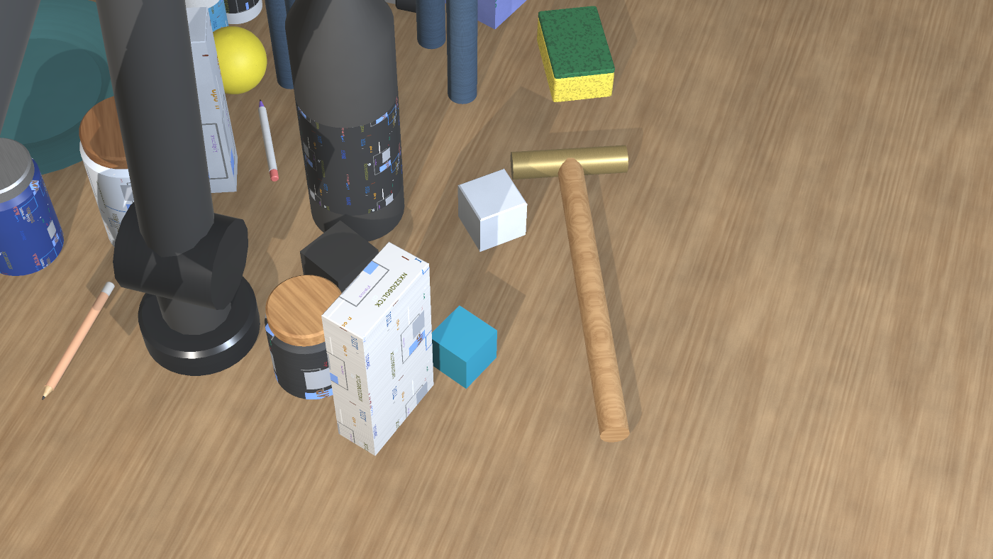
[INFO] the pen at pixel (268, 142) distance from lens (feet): 4.4
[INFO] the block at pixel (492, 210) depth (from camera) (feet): 4.1
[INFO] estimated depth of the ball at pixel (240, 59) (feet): 4.4
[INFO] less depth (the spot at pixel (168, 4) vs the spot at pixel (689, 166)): spot at pixel (168, 4)
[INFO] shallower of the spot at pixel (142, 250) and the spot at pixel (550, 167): spot at pixel (142, 250)
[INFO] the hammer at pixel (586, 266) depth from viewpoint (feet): 4.1
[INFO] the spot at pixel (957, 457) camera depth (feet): 3.8
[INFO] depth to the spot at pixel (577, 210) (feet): 4.2
